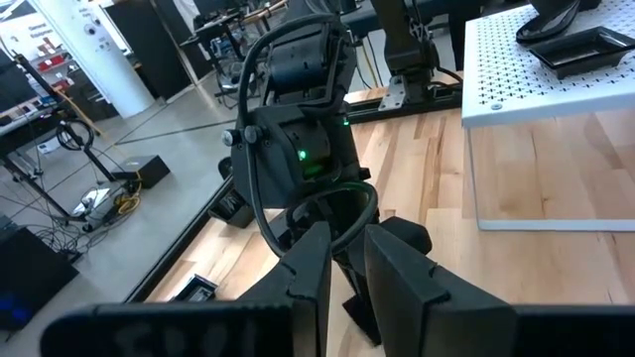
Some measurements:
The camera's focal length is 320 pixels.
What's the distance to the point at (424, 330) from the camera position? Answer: 6.1 centimeters
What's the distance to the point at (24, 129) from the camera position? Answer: 258.4 centimeters
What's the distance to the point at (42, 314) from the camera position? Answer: 211.0 centimeters
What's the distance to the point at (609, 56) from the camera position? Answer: 27.2 centimeters
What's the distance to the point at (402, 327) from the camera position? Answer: 7.2 centimeters
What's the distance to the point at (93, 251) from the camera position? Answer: 254.7 centimeters
